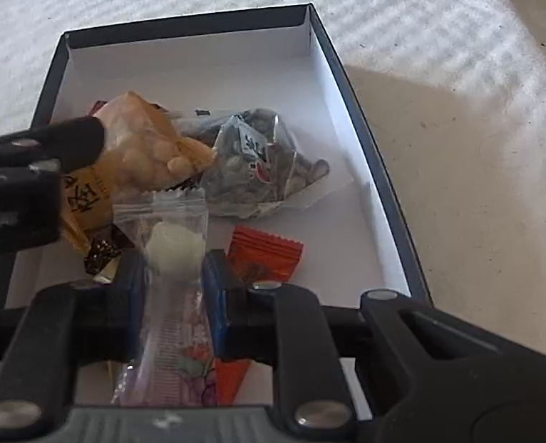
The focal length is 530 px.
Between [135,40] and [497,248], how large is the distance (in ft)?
0.84

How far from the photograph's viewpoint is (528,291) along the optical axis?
23.1 centimetres

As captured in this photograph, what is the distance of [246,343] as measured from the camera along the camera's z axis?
0.10 m

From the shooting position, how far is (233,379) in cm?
20.4

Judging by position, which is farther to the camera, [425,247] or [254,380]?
[425,247]

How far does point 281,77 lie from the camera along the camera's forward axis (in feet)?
1.10

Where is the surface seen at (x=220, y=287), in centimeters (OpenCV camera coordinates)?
(-1.0, 1.3, 10.5)

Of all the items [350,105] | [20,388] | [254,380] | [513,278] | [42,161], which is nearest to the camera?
[20,388]

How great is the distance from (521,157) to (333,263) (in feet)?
0.45

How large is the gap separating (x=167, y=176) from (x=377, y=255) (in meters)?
0.10

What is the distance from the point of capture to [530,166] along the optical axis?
28.1 cm

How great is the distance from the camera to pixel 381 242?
9.46 inches

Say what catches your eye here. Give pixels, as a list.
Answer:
- clear candy packet (172, 243)

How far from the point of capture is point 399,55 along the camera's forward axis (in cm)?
35.7

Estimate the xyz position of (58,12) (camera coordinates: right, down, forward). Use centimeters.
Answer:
(-19.0, -18.6, 41.8)

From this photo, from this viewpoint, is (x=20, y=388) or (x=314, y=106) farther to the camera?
(x=314, y=106)

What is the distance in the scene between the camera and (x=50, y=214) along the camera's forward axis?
0.13 m

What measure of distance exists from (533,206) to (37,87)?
1.100ft
